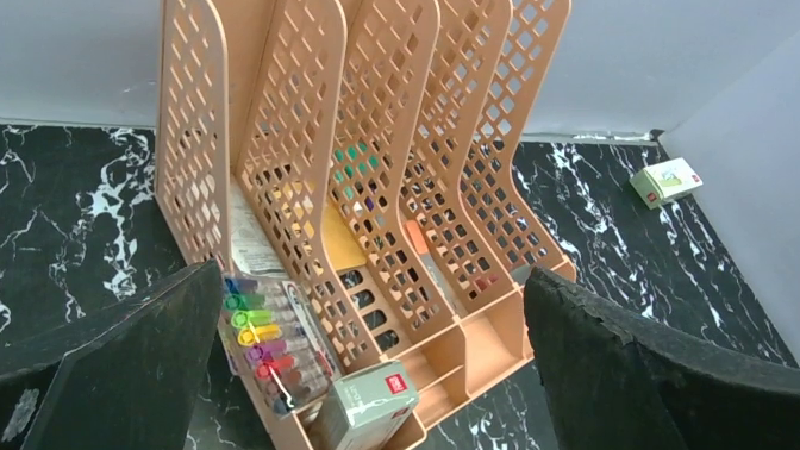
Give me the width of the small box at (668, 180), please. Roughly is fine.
6 centimeters

